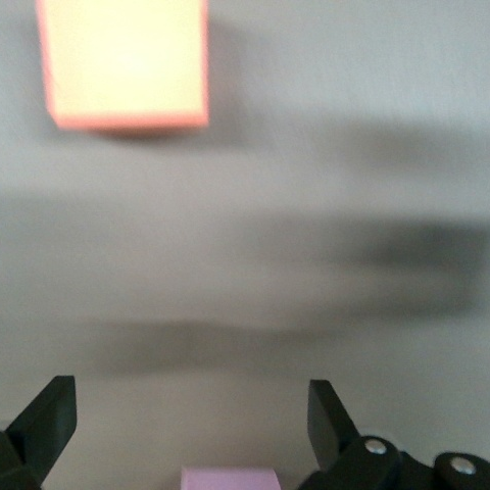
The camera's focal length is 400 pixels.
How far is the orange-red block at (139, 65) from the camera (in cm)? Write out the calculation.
True size ≈ 6.2 cm
Endpoints: (43, 65), (206, 65)
Size in pixels = 206 - 43 = 163 px
Distance from the camera = focal length · true size / size in pixels = 400 · 6.2 / 163 = 15.2 cm
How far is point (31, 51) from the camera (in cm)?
20.1
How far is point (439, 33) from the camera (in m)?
0.214
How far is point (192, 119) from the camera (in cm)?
16.2
